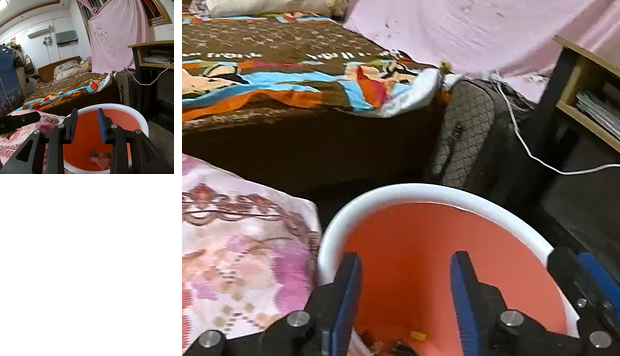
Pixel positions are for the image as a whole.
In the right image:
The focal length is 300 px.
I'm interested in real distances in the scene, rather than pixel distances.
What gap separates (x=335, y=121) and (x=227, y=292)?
1.765ft

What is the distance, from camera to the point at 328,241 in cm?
24.5

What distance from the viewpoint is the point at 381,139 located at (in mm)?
745

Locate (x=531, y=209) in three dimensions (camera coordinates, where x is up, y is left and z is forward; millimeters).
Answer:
(-110, -462, 996)

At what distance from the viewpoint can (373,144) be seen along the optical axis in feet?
2.42

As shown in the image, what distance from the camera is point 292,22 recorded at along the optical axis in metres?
1.40

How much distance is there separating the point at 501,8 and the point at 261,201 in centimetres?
113.2

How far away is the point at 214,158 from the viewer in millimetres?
505

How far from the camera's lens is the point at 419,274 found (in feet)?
1.20

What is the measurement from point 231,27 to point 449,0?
3.357 ft

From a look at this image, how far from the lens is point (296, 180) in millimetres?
661

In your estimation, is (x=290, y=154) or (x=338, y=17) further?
(x=338, y=17)

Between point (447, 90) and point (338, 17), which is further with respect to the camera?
point (338, 17)

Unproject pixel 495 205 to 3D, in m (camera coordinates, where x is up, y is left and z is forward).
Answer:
(-0.034, -0.119, 0.368)

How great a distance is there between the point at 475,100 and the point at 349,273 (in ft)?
2.39

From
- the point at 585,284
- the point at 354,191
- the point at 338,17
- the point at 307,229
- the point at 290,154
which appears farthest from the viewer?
the point at 338,17

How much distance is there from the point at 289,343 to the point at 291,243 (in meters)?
0.13

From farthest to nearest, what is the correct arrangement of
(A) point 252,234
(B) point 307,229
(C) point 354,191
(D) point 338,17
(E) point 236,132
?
(D) point 338,17, (C) point 354,191, (E) point 236,132, (B) point 307,229, (A) point 252,234

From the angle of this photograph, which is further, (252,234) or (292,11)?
(292,11)

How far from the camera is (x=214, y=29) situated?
1061mm

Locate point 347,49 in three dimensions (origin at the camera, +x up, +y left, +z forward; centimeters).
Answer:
(51.5, 21.5, 111.7)

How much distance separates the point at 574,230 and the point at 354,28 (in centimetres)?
145.5

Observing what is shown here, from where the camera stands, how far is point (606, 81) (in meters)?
0.59
